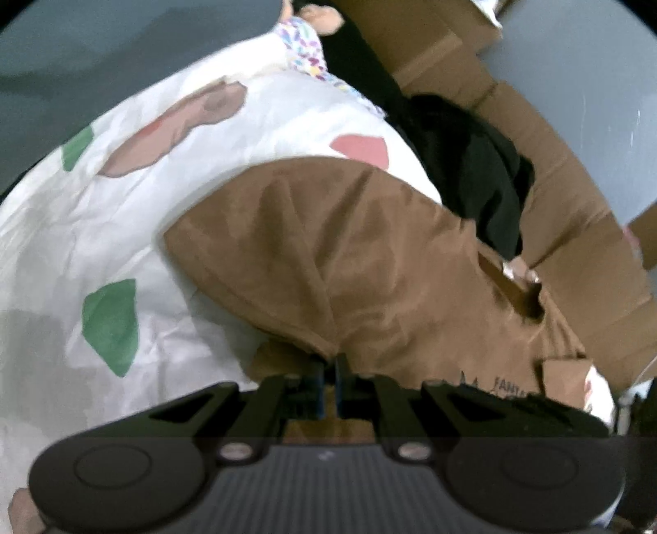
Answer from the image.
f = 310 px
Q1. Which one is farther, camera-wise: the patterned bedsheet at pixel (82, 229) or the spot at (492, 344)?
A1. the spot at (492, 344)

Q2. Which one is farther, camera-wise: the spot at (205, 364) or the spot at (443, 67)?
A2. the spot at (443, 67)

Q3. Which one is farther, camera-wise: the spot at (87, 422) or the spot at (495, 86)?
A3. the spot at (495, 86)

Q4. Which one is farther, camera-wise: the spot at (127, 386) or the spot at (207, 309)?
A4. the spot at (207, 309)

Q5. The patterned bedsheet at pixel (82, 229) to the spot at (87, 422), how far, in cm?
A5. 16.1 cm

